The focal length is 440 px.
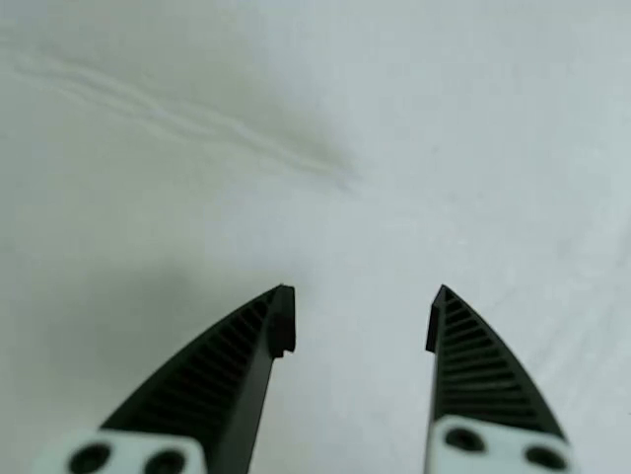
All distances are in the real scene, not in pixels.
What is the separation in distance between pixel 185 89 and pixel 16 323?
0.127 metres

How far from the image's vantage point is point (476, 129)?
0.524 feet

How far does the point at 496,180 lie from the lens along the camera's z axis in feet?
0.532

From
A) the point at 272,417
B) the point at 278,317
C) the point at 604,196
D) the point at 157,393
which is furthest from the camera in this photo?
the point at 272,417

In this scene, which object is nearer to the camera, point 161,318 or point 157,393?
point 157,393

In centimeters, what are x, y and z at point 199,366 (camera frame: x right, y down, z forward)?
(-2.5, 2.8, 9.7)

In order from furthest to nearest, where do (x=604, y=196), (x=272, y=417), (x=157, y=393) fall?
1. (x=272, y=417)
2. (x=604, y=196)
3. (x=157, y=393)

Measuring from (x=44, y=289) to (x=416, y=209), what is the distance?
15.9cm

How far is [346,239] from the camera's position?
0.566ft

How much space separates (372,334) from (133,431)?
11.4 centimetres

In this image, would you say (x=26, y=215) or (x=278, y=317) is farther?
(x=26, y=215)

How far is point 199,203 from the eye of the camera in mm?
176

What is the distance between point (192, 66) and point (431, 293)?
0.125m

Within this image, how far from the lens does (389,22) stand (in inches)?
6.15

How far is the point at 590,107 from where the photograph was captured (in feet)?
0.506

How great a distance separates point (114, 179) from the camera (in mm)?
178

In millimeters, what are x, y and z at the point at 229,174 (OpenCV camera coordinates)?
(-33, -24, 173)

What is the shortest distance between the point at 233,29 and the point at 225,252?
3.29 inches

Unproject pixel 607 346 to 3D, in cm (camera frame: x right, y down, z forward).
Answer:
(11.1, 4.1, 16.9)

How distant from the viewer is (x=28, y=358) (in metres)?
0.198

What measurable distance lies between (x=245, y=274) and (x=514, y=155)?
11.0cm

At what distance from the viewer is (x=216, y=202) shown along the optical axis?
175 mm
